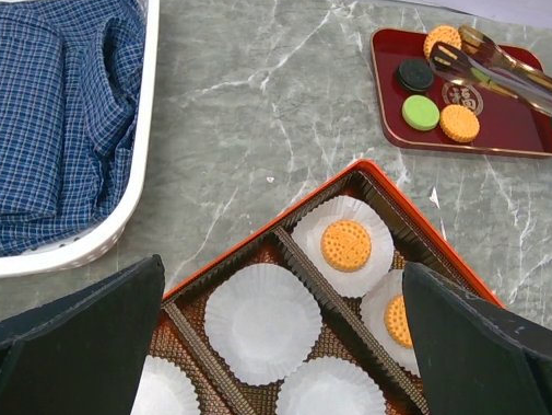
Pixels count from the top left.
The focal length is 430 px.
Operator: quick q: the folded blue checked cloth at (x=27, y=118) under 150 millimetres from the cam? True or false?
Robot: false
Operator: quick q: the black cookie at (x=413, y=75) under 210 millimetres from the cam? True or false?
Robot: false
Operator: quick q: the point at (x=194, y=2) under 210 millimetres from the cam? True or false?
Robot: false
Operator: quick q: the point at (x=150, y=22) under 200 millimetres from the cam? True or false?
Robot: false
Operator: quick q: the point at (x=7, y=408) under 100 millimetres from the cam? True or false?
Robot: true
